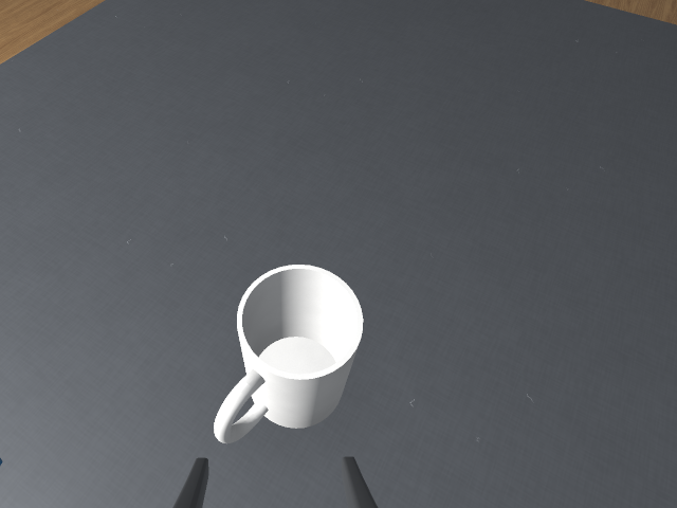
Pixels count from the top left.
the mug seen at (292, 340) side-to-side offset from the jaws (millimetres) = right: 13
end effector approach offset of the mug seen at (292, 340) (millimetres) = 209
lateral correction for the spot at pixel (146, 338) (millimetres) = left: 102
